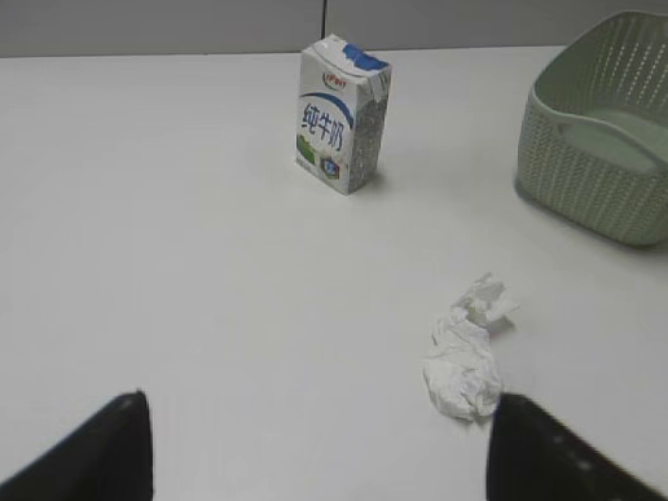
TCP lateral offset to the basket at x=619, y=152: right by 21.2 centimetres
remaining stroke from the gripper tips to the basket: 34.7 centimetres
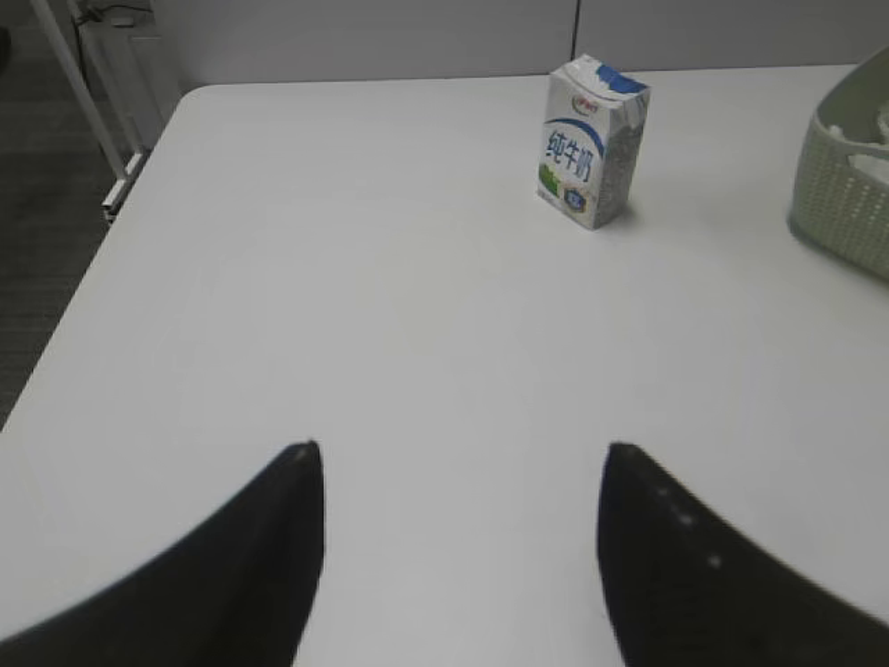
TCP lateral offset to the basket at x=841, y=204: right by 25.2 centimetres
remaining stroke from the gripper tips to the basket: 34.6 centimetres
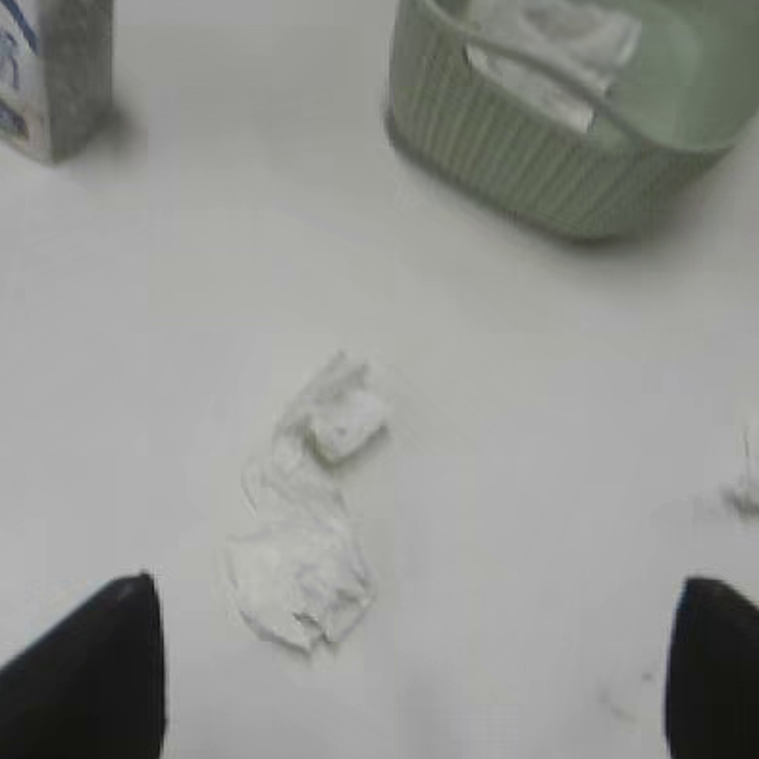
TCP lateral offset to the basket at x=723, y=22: right by 15.5 centimetres
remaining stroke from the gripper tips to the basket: 40.8 centimetres
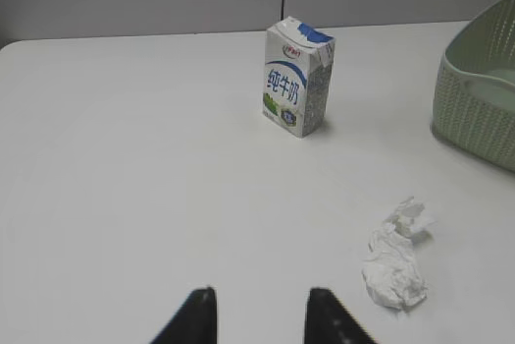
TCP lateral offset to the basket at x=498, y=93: right by 21.9 centimetres
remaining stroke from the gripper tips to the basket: 34.4 centimetres
